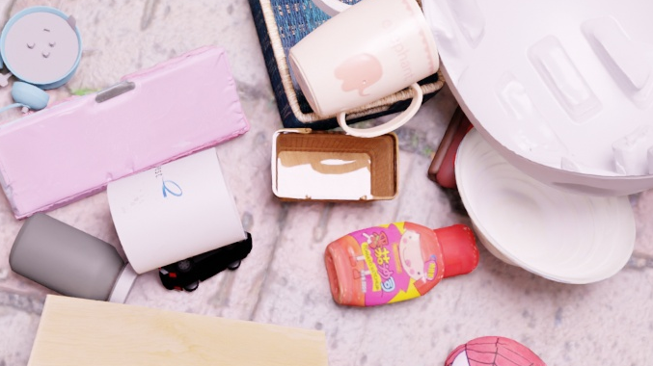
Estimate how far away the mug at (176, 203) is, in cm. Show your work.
Edge pixels: (117, 235), (232, 195)
True size ≈ 10.8 cm
Apparent size = √((232 − 117)² + (235 − 195)²) = 122 px
Focal length ≈ 890 px
Depth = focal length × true size ÷ apparent size = 890 × 10.8 ÷ 122 = 78.8 cm
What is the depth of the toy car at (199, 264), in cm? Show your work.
Edge pixels: (161, 282), (252, 245)
True size ≈ 9.0 cm
Apparent size = √((252 − 161)² + (282 − 245)²) = 98 px
Depth = focal length × true size ÷ apparent size = 890 × 9.0 ÷ 98 = 81.7 cm
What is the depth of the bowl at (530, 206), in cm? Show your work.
Edge pixels: (455, 174), (632, 252)
True size ≈ 17.5 cm
Apparent size = √((632 − 455)² + (252 − 174)²) = 193 px
Depth = focal length × true size ÷ apparent size = 890 × 17.5 ÷ 193 = 80.7 cm
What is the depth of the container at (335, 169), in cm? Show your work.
Edge pixels: (271, 165), (398, 165)
True size ≈ 11.6 cm
Apparent size = 398 − 271 = 127 px
Depth = focal length × true size ÷ apparent size = 890 × 11.6 ÷ 127 = 81.3 cm
